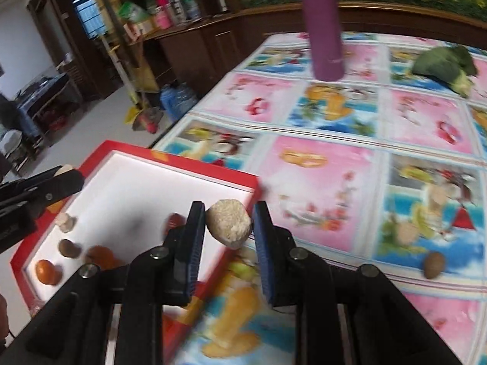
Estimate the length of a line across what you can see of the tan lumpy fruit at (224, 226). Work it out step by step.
True size ≈ 2.3 cm
Edges: (210, 234), (248, 214)
Size in pixels = √((248 - 210)² + (234 - 214)²) = 43 px
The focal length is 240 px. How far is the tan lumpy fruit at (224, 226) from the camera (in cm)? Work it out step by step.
Depth = focal length × true size / size in pixels = 240 × 2.3 / 43 = 12.8 cm
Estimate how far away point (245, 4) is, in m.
1.25
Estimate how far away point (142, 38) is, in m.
1.64
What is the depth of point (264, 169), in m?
0.27
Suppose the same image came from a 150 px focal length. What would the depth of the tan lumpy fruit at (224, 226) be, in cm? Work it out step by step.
Depth = focal length × true size / size in pixels = 150 × 2.3 / 43 = 8.0 cm
